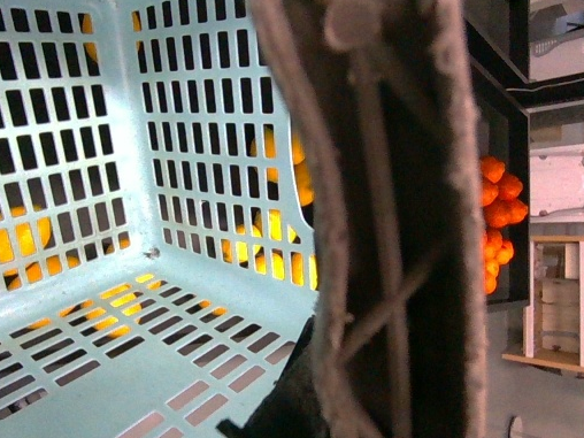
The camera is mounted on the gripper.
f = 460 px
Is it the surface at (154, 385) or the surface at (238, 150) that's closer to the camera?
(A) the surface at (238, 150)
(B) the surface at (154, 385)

(B) the surface at (154, 385)

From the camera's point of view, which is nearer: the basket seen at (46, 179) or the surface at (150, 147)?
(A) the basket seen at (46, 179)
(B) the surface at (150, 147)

(A) the basket seen at (46, 179)

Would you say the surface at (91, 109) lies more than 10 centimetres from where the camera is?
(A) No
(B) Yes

(B) Yes

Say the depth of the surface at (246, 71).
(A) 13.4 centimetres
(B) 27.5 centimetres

(B) 27.5 centimetres

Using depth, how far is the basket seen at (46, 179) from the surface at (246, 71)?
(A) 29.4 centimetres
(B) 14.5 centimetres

(B) 14.5 centimetres

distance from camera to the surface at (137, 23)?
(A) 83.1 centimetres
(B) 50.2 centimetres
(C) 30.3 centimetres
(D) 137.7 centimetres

(C) 30.3 centimetres

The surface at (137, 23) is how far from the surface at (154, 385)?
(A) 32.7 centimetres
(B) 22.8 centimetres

(B) 22.8 centimetres

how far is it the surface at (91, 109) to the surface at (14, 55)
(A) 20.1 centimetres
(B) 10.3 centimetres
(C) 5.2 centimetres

(C) 5.2 centimetres

